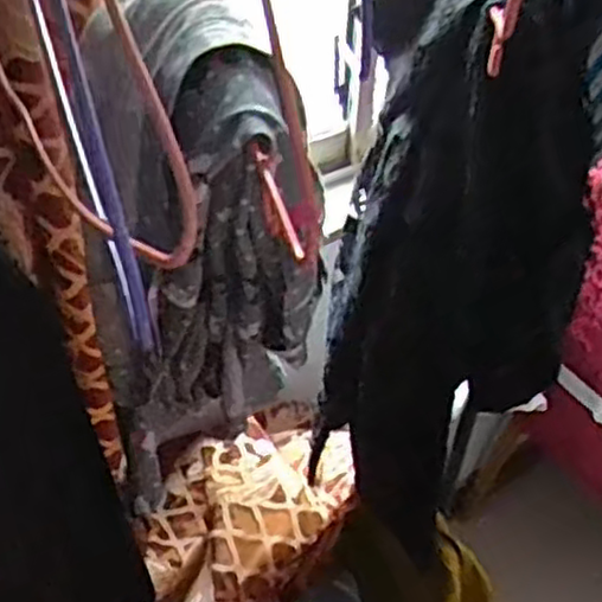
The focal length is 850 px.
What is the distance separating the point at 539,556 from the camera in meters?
1.593

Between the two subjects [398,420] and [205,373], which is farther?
[398,420]

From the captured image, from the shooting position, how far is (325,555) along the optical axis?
99.0cm

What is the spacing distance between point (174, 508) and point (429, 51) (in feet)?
2.085

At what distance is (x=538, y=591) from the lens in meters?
1.599

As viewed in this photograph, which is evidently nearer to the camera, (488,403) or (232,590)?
(488,403)

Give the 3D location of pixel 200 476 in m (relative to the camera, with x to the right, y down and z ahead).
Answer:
(-0.117, 0.206, 0.990)

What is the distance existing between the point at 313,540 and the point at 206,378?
0.371 m

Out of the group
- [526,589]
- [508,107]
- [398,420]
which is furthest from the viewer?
[526,589]

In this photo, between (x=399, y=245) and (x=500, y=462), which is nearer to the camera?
(x=399, y=245)

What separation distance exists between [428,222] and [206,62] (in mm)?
253

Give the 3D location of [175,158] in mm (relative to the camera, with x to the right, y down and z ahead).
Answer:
(-44, -50, 297)

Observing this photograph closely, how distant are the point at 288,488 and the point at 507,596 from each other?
866 mm

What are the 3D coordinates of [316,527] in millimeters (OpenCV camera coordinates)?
(18, 250, 930)

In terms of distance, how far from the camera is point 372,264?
65.9 centimetres

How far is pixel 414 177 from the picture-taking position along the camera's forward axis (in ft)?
1.992

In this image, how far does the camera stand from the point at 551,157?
2.017ft

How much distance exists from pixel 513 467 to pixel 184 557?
2.720ft

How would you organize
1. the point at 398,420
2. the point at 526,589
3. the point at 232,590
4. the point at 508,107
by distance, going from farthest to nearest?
the point at 526,589
the point at 232,590
the point at 398,420
the point at 508,107

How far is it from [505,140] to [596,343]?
74.4cm

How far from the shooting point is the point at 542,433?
4.873ft

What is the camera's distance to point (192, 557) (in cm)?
94.2

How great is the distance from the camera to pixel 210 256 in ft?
1.656
